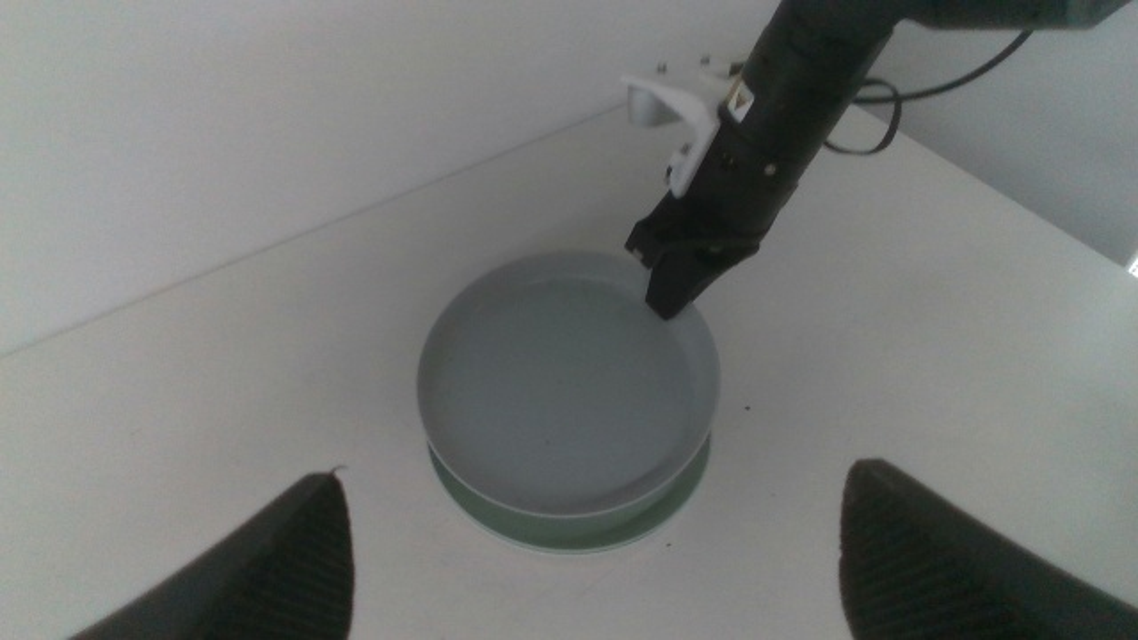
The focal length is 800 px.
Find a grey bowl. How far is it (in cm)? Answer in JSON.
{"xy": [569, 372], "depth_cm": 51.9}
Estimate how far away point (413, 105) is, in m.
0.669
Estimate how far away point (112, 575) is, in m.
0.481
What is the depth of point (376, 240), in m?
0.696
